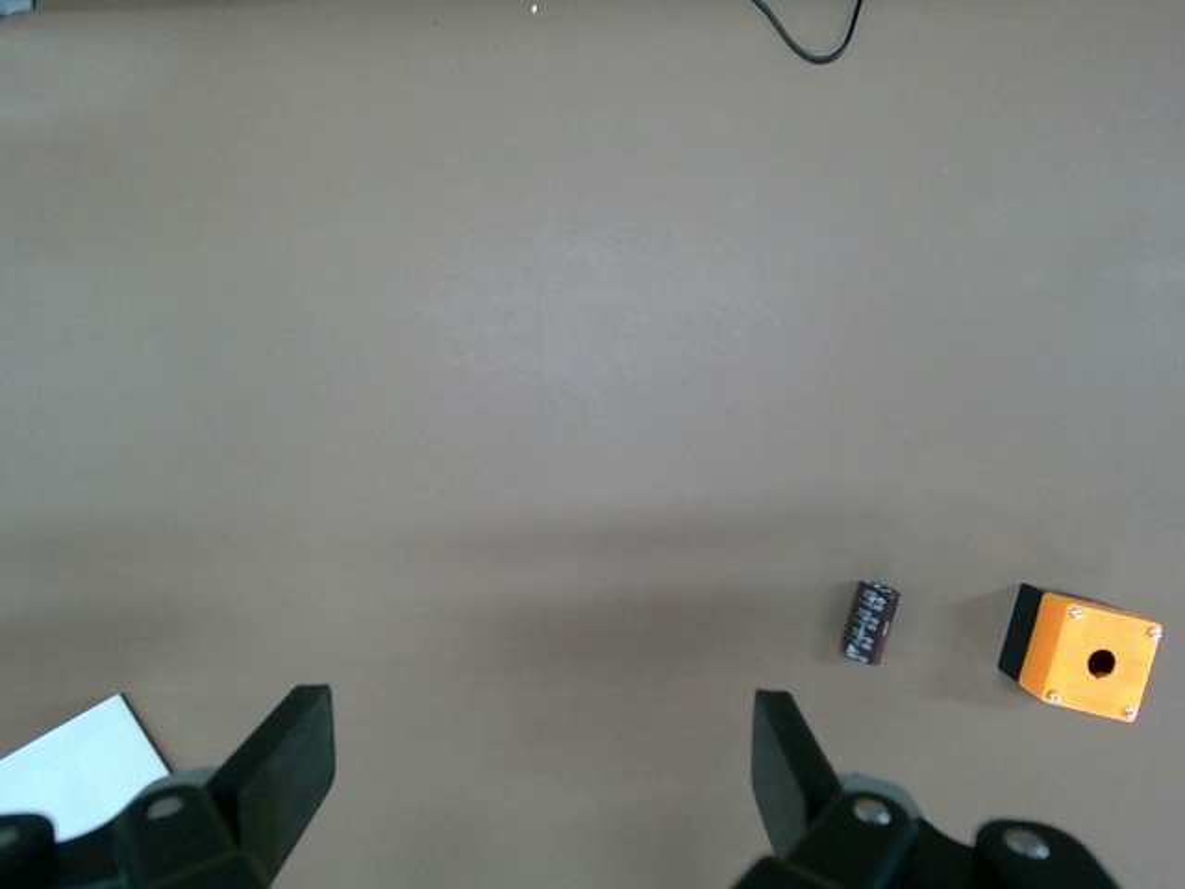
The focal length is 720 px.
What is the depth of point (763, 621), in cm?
59.6
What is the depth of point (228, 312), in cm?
59.0
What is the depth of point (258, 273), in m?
0.59
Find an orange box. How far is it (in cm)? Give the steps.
Position in the image: (1080, 652)
Opposite edges: (1063, 706), (1093, 601)
Size in pixels = √((1093 - 1063)² + (706 - 601)²) = 109 px
Actual size ≈ 8.2 cm
Depth = focal length × actual size / size in pixels = 720 × 8.2 / 109 = 54.2 cm
